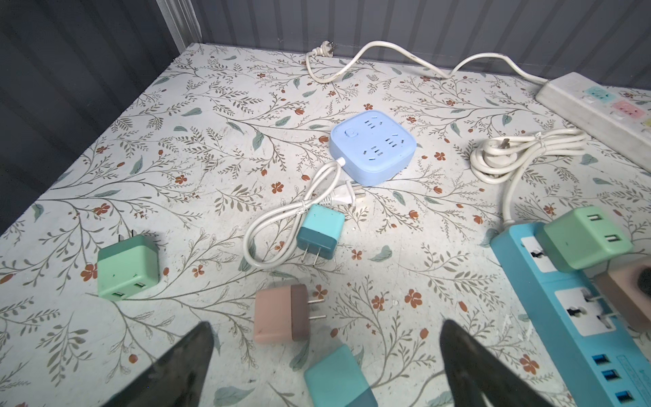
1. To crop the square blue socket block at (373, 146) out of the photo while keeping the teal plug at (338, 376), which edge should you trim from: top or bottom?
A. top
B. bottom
A. top
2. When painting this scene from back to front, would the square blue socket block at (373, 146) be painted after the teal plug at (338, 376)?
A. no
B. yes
A. no
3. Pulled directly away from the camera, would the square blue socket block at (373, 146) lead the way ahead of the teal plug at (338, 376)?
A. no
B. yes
B. yes
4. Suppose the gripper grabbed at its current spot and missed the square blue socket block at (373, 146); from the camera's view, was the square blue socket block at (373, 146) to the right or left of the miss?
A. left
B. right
B. right
